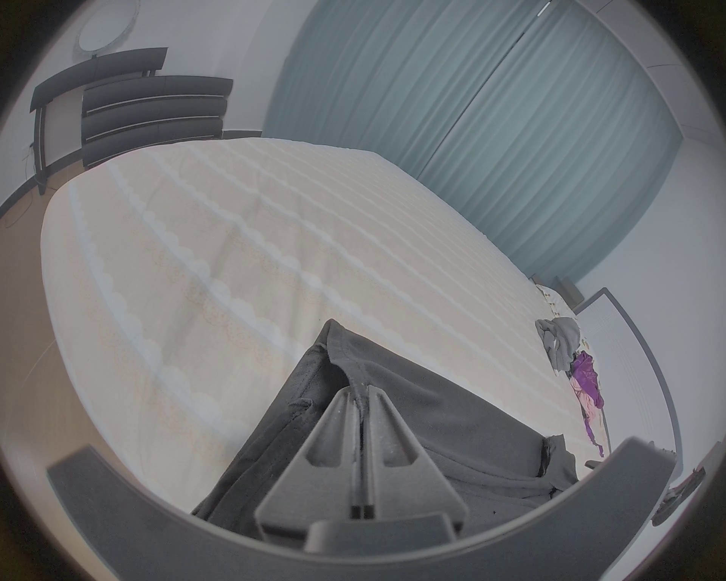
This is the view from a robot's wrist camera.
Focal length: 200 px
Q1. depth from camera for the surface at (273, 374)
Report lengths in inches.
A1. roughly 5.3 in

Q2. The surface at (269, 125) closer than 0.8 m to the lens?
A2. no

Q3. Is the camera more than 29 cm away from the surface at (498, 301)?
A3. yes

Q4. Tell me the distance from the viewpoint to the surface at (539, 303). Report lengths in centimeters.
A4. roughly 84.1 cm

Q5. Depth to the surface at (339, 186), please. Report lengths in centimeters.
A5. roughly 41.8 cm

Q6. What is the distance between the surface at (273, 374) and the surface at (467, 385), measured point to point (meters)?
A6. roughly 0.233 m

